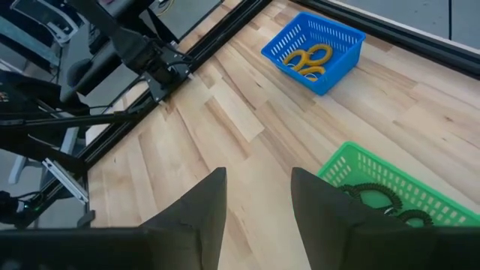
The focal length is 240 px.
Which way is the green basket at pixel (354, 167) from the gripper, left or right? right
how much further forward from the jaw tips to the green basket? roughly 20.0 centimeters
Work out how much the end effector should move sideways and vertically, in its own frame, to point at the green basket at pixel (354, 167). right by 14.9 centimeters; down by 10.1 centimeters
